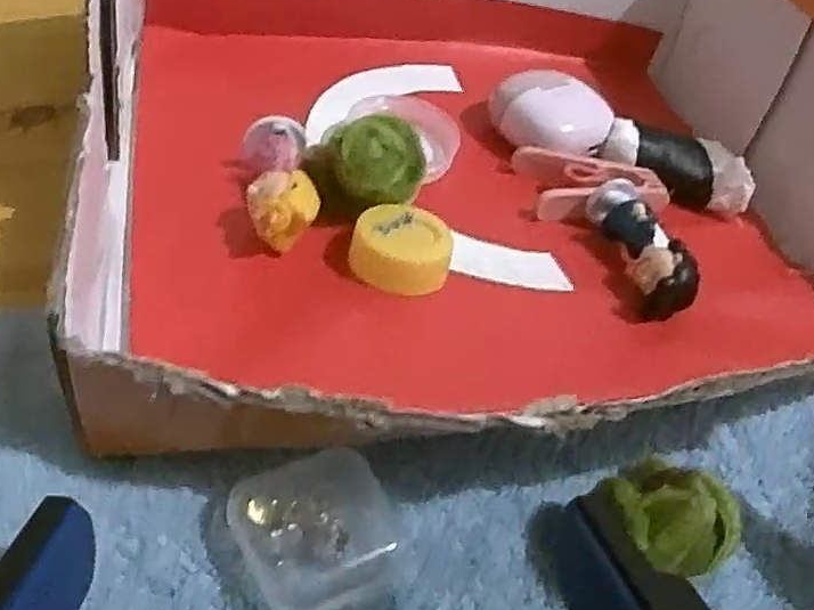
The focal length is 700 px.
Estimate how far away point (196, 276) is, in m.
0.19
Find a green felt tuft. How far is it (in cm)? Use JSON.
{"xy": [669, 515], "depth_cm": 14.1}
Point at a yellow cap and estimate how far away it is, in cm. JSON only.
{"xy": [398, 247], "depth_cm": 19.4}
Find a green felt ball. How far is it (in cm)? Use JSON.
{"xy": [375, 153], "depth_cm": 19.8}
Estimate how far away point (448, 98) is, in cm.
28.0
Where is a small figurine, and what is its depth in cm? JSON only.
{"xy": [646, 259], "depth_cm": 20.5}
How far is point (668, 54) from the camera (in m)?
0.32
